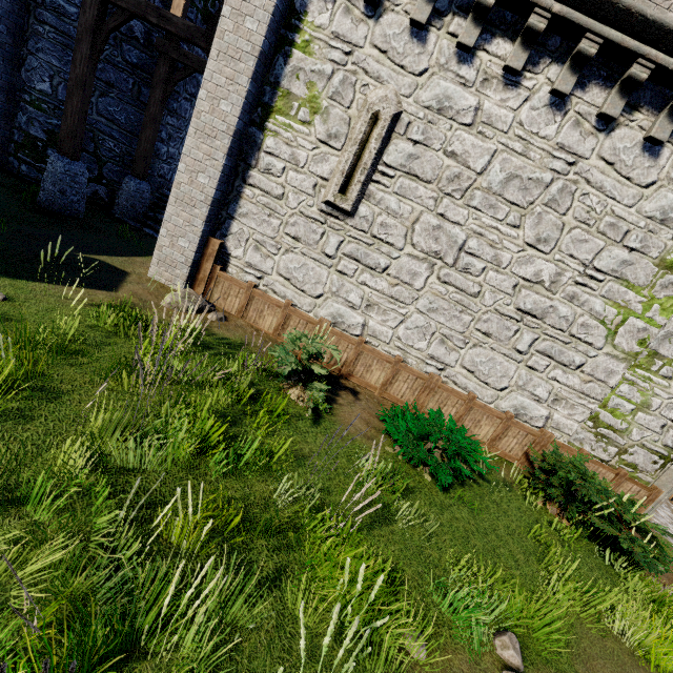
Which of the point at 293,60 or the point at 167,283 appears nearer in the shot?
the point at 293,60

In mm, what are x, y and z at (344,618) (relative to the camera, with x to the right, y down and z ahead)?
(77, 2773, 3305)

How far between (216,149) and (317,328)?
173 inches

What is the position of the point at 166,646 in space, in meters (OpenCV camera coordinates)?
(-1.29, 2.36, 2.56)

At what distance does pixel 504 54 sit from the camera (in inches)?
253

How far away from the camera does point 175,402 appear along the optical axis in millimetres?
4477

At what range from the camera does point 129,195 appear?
1125 centimetres

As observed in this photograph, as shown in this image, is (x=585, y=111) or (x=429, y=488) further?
(x=585, y=111)

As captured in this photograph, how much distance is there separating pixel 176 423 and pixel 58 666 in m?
2.13

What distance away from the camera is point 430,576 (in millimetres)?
4297

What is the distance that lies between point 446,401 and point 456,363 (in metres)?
0.97

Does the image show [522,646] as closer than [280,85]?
Yes

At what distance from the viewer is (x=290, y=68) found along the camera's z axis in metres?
7.02

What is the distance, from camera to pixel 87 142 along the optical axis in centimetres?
1091

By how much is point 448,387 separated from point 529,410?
208 cm

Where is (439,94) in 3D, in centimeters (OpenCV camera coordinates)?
(206, -486, 675)

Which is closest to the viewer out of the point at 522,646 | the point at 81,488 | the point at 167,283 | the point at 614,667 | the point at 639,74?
the point at 81,488

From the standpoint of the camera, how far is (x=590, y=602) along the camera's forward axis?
521 centimetres

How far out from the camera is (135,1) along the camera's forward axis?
7574 mm

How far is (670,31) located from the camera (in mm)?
5598

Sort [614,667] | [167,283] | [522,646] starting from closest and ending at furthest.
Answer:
[522,646]
[614,667]
[167,283]

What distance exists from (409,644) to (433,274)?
21.1 ft

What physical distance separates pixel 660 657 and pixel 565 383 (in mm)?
4769
